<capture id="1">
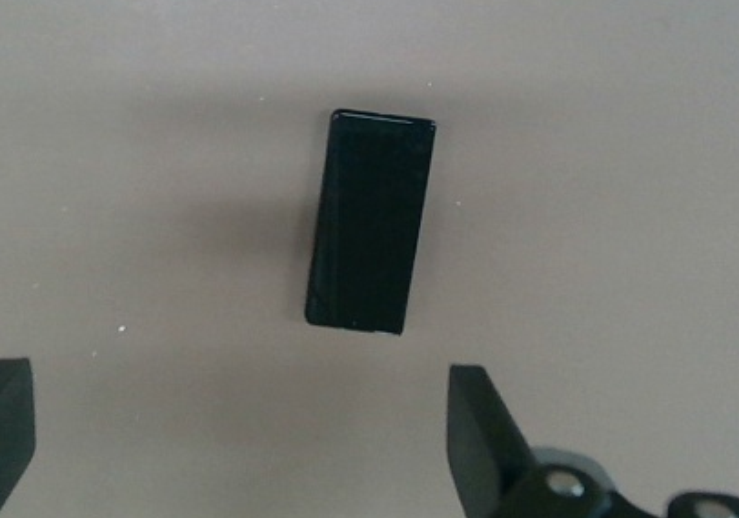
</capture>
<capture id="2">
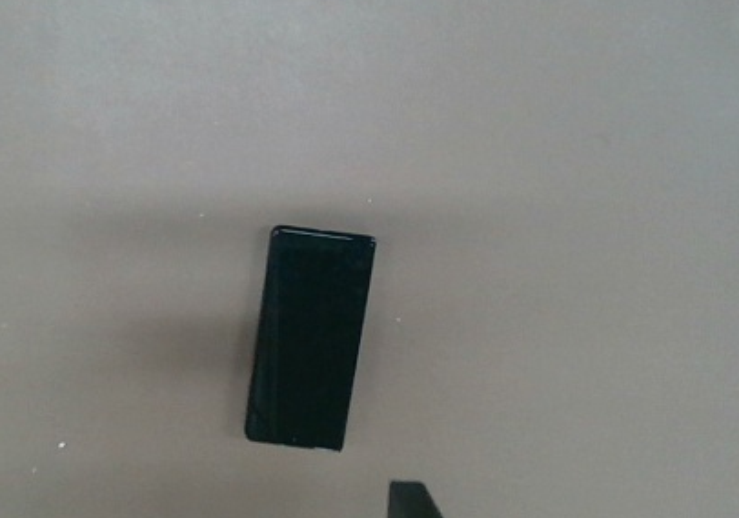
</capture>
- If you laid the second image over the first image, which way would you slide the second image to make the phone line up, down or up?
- up
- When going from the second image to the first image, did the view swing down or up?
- down
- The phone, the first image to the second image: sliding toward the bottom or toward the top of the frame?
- toward the bottom
